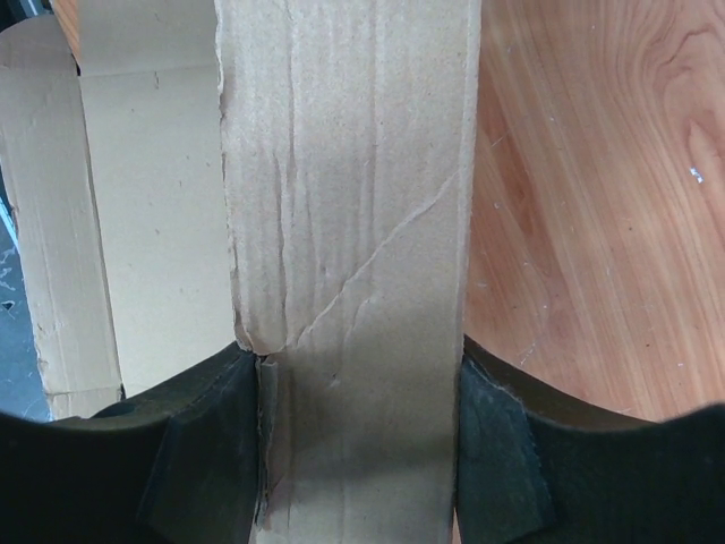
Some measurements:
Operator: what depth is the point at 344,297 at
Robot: 0.100 m.
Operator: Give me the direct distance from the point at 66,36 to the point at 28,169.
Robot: 0.107 m.
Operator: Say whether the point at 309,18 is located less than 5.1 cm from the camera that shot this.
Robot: No.
